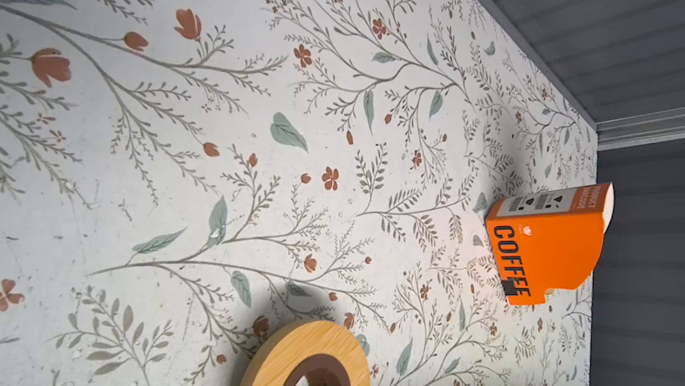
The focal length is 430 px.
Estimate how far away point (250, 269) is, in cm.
26.5
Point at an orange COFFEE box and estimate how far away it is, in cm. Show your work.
Position in the image: (546, 229)
Edges: (494, 255), (603, 237)
Size in the image = √((603 - 494)² + (255 - 237)²) = 110 px
True size ≈ 10.8 cm
Depth = focal length · true size / size in the image = 430 · 10.8 / 110 = 42.2 cm
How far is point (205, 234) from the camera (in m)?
0.245
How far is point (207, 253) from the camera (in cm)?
24.5
